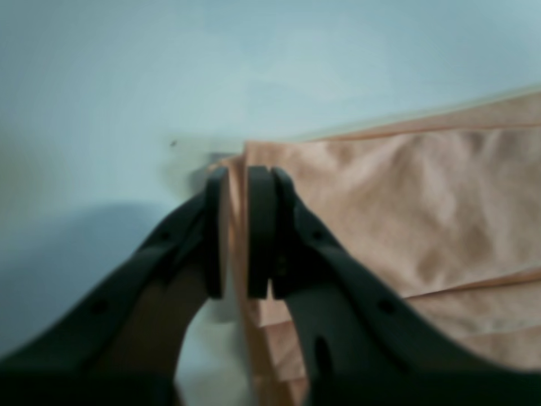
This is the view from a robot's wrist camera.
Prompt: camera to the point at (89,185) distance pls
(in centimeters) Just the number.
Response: 16.0

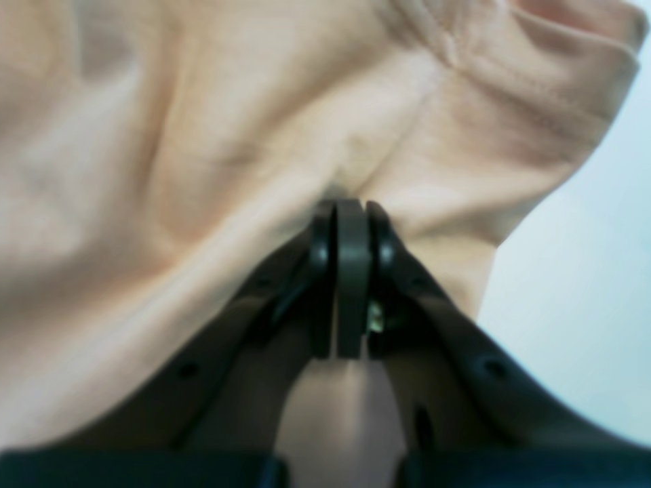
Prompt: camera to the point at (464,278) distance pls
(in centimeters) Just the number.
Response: 13.6

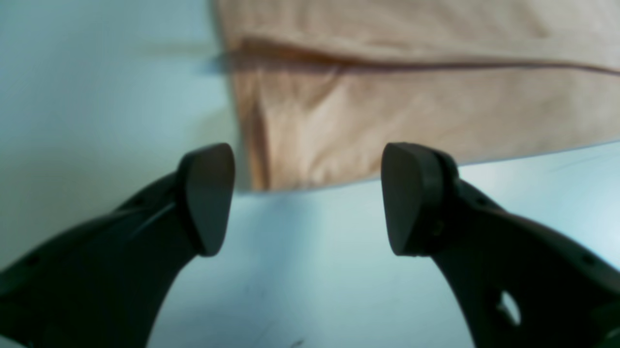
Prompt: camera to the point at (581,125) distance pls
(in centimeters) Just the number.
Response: 19.2

